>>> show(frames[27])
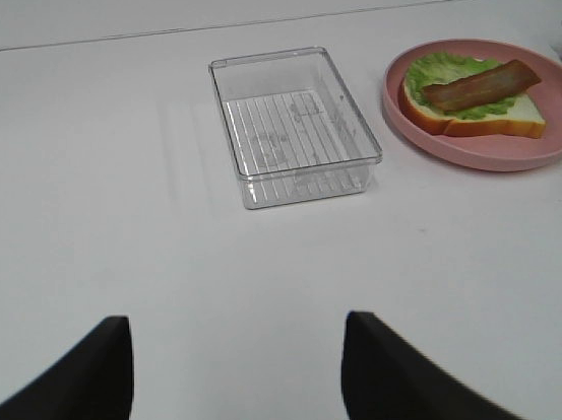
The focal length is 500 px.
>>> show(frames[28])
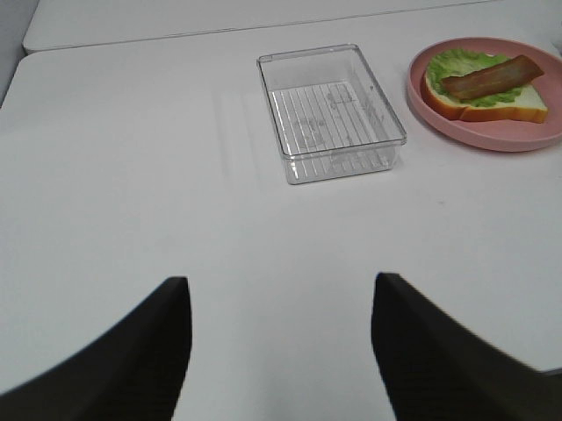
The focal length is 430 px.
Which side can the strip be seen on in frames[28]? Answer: Right.
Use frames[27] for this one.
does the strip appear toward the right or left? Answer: Right.
